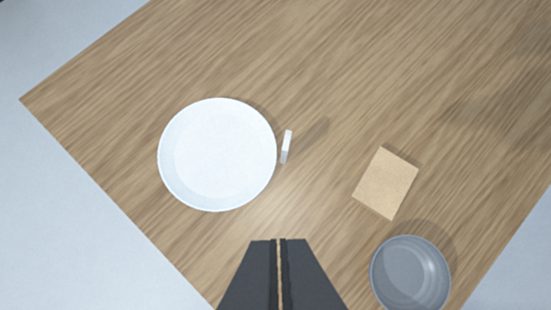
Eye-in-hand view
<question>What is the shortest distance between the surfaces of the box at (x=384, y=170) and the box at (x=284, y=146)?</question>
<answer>About 8.4 centimetres.</answer>
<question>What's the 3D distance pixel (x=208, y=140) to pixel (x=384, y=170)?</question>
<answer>About 20.9 centimetres.</answer>
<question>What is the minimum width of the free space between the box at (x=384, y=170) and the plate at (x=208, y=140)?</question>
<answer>About 9.2 centimetres.</answer>
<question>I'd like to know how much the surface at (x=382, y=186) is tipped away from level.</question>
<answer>About 0°.</answer>
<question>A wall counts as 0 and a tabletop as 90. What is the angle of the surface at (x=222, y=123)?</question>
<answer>About 90°.</answer>
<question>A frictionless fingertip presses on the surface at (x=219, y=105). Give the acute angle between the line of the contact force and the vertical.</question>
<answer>About 30°.</answer>
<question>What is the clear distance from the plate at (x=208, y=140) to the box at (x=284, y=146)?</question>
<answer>About 0.5 centimetres.</answer>
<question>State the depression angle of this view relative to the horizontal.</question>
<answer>About 73°.</answer>
